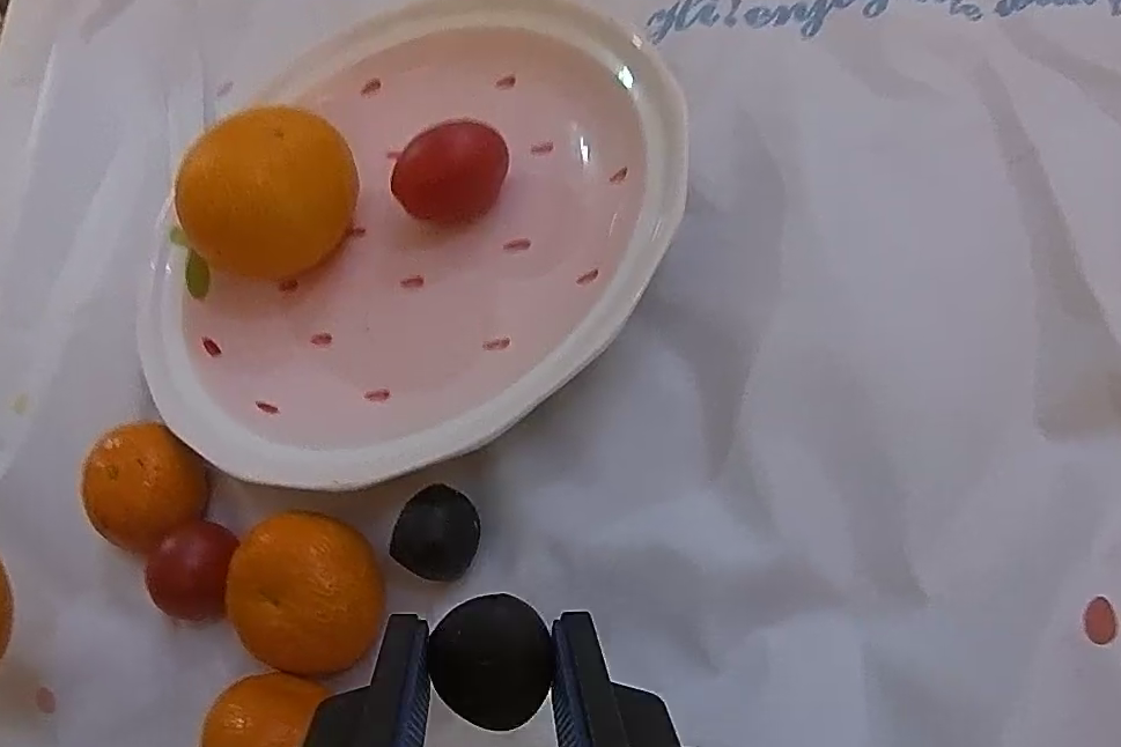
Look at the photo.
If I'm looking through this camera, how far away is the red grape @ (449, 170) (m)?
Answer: 0.209 meters
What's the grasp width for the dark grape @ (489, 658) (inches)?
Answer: 0.9 inches
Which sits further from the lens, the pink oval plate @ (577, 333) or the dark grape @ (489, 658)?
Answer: the pink oval plate
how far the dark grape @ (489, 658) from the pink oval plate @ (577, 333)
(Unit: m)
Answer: 0.092 meters
